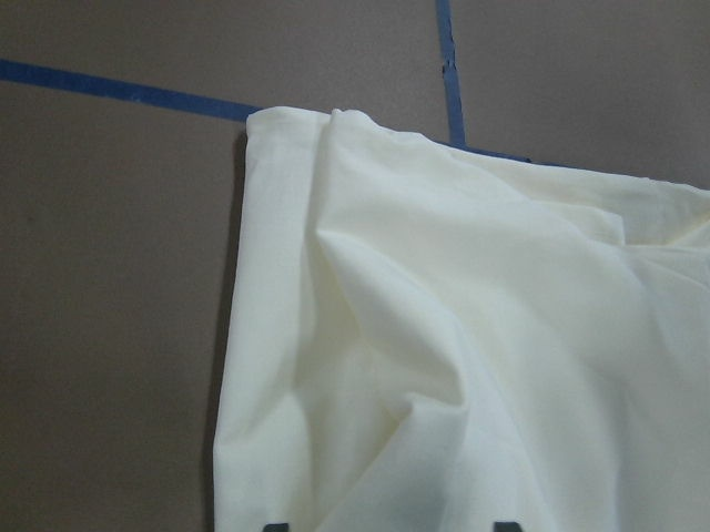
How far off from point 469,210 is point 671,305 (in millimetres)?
135

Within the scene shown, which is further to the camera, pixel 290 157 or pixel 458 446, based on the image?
pixel 290 157

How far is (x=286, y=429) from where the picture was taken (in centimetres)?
20.8

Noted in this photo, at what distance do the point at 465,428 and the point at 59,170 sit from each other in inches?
7.61

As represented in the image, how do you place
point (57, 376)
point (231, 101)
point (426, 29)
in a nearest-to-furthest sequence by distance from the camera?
point (57, 376)
point (231, 101)
point (426, 29)

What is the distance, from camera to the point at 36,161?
20.9 centimetres

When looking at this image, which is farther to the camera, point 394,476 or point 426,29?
point 426,29

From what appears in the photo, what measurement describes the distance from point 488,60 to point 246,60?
5.96 inches

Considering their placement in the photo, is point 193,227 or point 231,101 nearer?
point 193,227

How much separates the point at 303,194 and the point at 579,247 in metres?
0.151

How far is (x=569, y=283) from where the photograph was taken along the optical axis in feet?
0.888

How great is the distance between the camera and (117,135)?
223mm

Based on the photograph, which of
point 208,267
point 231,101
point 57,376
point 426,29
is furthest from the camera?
point 426,29

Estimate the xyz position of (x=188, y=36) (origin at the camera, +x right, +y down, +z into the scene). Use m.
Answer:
(-0.081, -0.113, 0.250)

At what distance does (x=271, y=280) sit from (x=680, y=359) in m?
0.227

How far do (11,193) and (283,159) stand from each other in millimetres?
110

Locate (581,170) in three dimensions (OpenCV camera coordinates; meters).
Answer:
(0.134, -0.059, 0.305)

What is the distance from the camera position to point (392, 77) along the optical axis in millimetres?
287

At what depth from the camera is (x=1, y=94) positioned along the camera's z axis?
212 millimetres

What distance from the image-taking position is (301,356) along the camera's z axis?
0.217 meters

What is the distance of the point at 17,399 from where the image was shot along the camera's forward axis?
0.183 m

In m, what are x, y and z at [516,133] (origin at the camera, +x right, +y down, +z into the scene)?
(0.096, -0.081, 0.307)

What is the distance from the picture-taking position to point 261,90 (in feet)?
0.834
